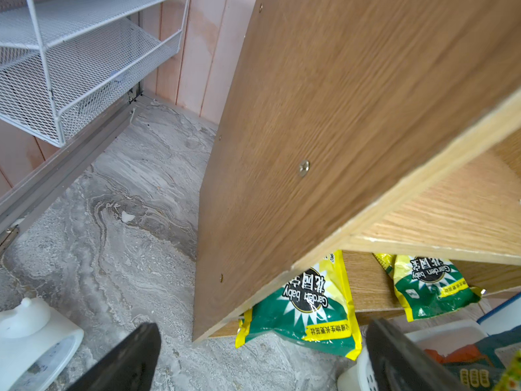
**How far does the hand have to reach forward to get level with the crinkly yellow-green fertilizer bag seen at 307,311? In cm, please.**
About 6.7 centimeters along the axis.

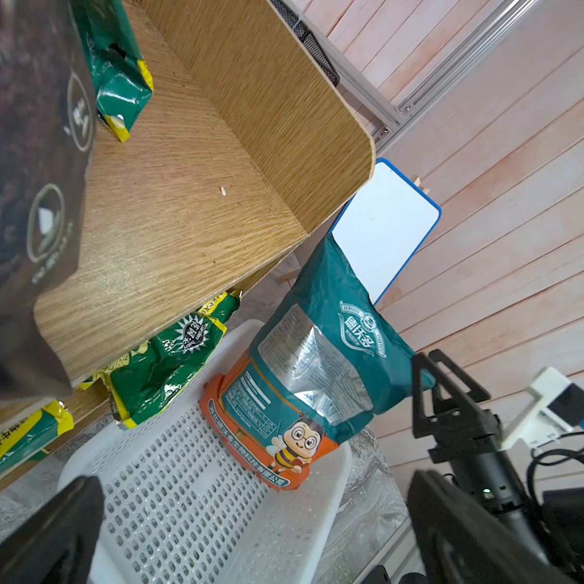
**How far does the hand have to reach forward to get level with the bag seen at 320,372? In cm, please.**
About 24.9 centimeters along the axis.

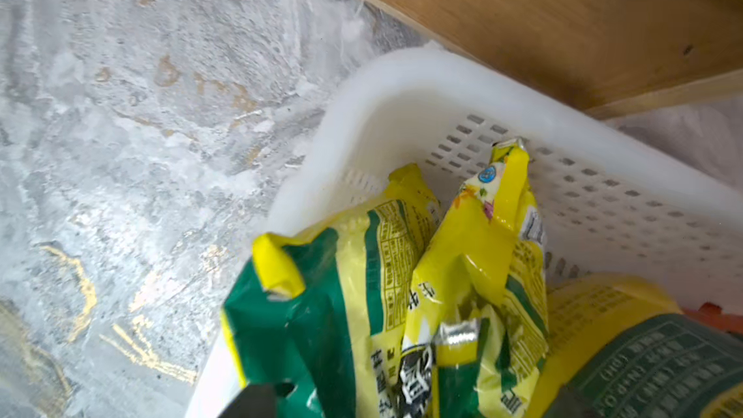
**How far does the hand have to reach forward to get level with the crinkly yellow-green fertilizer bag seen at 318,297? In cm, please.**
About 5.2 centimeters along the axis.

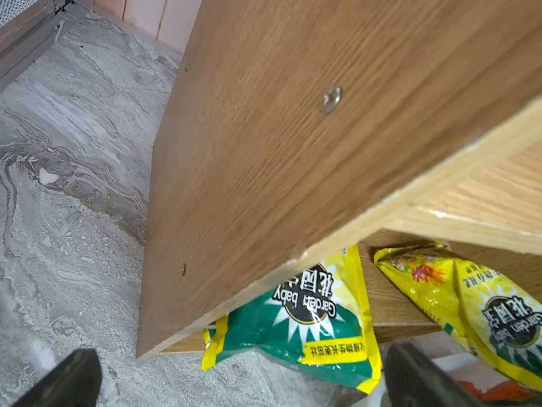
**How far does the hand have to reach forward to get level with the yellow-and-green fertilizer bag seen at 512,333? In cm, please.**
About 8.9 centimeters along the axis.

